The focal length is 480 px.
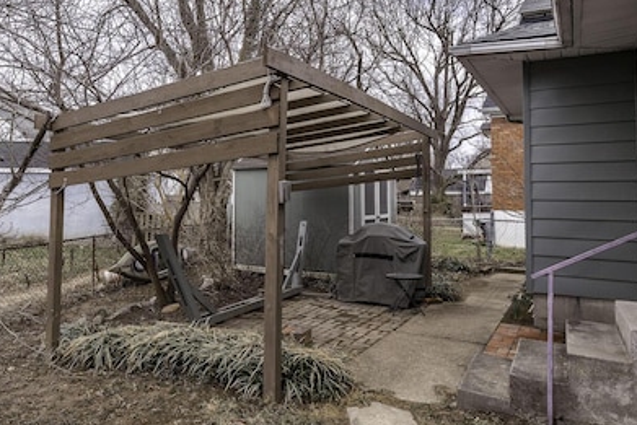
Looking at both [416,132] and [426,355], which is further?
[416,132]

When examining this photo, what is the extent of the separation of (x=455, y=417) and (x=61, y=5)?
461 centimetres

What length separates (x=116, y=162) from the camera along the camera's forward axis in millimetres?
4094

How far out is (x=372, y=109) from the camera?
4.41 m

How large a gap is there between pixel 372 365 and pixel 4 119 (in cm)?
366

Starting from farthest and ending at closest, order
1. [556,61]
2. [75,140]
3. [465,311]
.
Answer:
[465,311] > [556,61] > [75,140]

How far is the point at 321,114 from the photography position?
470 centimetres

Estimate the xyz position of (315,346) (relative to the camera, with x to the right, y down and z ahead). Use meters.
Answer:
(-0.05, 1.26, 4.50)

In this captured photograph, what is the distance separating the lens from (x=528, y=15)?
21.3ft

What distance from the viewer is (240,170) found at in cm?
912

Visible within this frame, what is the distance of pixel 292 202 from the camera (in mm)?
9113

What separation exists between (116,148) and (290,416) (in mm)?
2584

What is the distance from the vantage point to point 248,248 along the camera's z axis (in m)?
9.05

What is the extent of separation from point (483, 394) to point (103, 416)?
2.42 meters

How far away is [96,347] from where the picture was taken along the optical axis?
383 centimetres

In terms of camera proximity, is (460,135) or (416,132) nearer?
(416,132)

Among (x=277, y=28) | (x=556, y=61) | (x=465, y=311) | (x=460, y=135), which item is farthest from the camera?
(x=460, y=135)

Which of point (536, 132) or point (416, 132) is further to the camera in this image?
point (416, 132)

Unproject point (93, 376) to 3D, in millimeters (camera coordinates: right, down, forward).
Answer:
(-1805, 1321, 3579)

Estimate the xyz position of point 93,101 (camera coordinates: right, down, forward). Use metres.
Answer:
(-2.53, -1.24, 5.15)

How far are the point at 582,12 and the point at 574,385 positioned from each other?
262 cm

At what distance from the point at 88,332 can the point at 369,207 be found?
5.96 m

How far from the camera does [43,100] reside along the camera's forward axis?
4653mm
